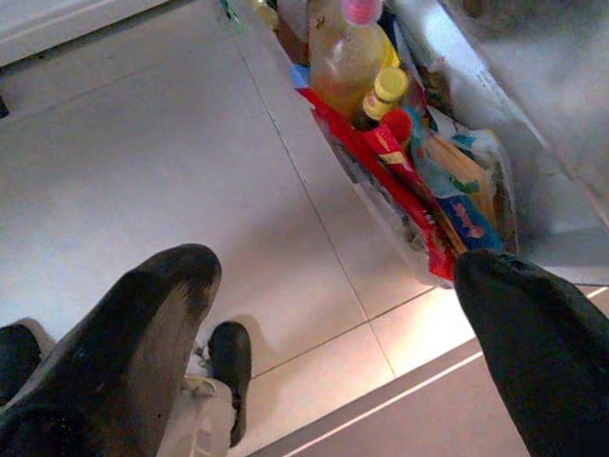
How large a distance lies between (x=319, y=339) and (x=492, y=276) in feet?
1.983

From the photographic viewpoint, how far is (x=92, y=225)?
25.78 inches

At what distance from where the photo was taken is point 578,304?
2.66 inches

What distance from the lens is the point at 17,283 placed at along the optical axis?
645mm

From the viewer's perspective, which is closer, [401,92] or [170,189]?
[401,92]

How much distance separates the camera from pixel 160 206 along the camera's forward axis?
0.663 m

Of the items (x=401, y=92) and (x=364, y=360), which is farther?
(x=364, y=360)

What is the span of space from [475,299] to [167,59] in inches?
28.51

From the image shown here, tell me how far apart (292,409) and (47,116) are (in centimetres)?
66.0

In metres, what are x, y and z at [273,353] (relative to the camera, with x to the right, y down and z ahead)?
(-0.055, 0.218, 0.658)

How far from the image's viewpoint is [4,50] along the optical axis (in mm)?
653

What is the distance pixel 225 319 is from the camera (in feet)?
2.158

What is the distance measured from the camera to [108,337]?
61mm

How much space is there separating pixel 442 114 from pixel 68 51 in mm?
642

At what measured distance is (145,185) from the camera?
0.665 meters

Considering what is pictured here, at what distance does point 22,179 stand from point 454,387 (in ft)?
2.716

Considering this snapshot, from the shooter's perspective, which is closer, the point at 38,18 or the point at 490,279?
the point at 490,279

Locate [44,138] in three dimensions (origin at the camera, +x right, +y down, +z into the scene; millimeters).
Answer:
(-451, -152, 660)

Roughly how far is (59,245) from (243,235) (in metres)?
0.311

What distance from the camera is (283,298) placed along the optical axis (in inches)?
26.05

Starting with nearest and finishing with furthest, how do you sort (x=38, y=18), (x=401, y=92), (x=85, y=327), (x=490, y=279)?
(x=85, y=327), (x=490, y=279), (x=401, y=92), (x=38, y=18)

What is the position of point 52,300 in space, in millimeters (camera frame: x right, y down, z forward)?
(-426, 124, 645)

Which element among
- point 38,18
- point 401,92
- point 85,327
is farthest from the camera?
point 38,18
